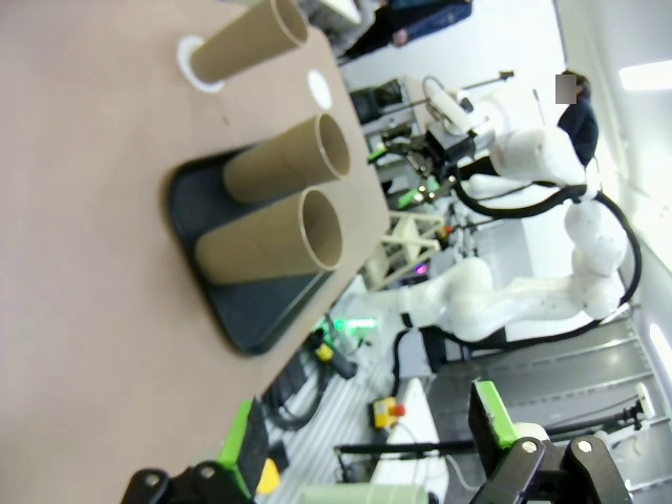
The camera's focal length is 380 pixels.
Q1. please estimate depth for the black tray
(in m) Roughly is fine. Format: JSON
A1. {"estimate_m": 0.51}

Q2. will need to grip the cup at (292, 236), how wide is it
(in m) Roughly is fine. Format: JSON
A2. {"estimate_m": 0.07}

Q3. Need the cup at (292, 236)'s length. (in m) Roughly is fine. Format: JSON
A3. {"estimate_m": 0.17}

